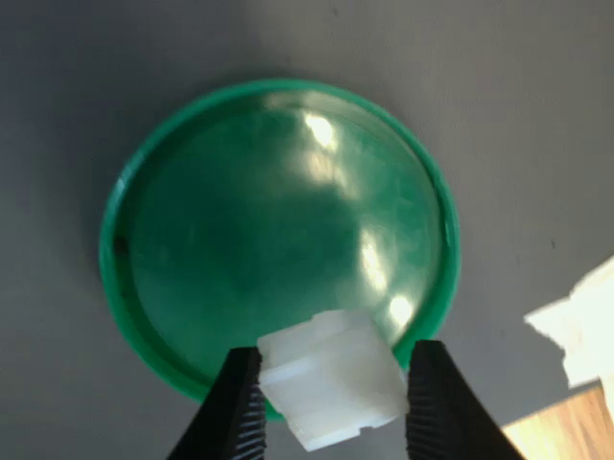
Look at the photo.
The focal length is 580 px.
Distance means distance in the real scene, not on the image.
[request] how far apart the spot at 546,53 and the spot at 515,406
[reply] 10.6 cm
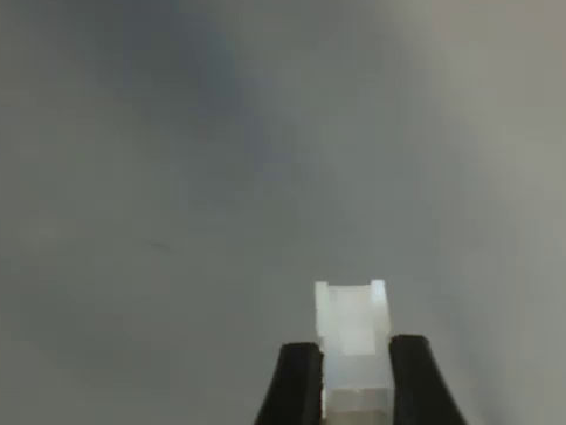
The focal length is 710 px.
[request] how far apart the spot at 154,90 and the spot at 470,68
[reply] 6.5 cm
